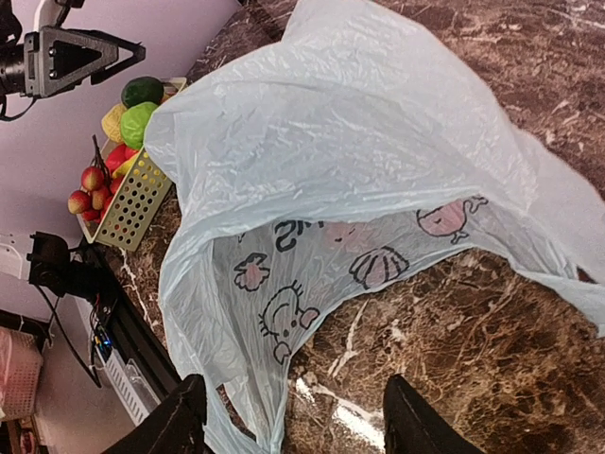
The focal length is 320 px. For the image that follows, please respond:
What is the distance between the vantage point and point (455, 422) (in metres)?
0.186

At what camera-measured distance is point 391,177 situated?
126 mm

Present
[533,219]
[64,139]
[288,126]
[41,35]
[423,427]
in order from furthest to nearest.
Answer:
[64,139], [41,35], [288,126], [533,219], [423,427]

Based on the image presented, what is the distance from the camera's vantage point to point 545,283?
186mm

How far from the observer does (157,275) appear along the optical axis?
43.1 cm

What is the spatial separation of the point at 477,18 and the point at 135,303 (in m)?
0.611

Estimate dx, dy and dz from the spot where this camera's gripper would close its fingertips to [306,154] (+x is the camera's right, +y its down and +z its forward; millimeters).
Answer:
(5, -84, 47)

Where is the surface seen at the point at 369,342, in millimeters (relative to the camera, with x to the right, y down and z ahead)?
(61, 93, 247)

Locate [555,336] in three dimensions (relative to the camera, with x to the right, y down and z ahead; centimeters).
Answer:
(18.6, 7.7, 16.9)

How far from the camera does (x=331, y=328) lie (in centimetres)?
26.9

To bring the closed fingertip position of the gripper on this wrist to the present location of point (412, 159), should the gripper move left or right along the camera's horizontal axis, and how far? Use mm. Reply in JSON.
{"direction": "right", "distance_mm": 48}

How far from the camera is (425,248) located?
24.4 cm

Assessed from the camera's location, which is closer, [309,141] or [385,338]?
[309,141]

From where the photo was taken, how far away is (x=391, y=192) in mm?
126

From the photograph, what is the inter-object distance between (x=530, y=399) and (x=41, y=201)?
2.764ft

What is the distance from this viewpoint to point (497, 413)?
17.1cm

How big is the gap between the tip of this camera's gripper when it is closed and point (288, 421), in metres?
0.200

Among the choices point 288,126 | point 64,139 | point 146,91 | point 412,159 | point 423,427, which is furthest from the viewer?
point 64,139

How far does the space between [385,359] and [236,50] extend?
23.57 inches

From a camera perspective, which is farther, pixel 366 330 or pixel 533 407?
pixel 366 330

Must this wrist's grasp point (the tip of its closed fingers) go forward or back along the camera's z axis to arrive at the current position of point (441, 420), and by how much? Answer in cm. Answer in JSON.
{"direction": "back", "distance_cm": 2.9}

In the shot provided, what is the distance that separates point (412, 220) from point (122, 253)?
0.476 m

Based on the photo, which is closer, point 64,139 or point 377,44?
point 377,44

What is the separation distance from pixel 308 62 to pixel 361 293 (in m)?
0.184

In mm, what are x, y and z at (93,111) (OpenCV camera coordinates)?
(-441, -255, 586)

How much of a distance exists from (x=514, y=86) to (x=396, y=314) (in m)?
0.249

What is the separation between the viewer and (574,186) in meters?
0.091
